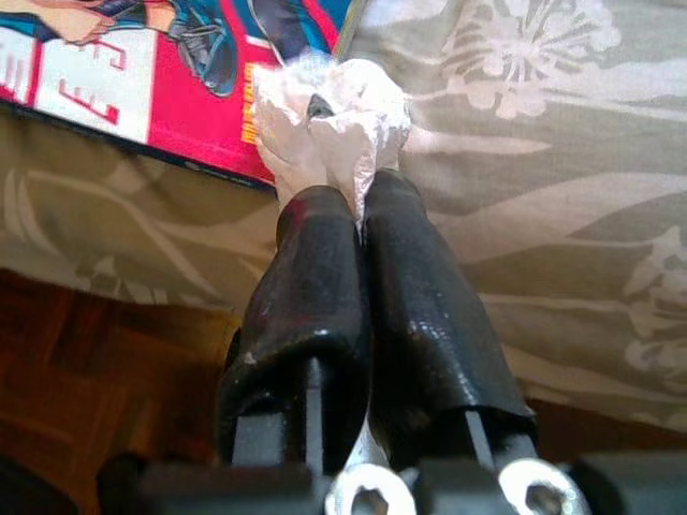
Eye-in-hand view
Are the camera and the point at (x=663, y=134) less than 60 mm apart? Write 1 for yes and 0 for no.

0

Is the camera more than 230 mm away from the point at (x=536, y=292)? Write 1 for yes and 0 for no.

0

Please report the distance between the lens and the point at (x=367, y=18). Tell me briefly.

Approximately 123 mm.

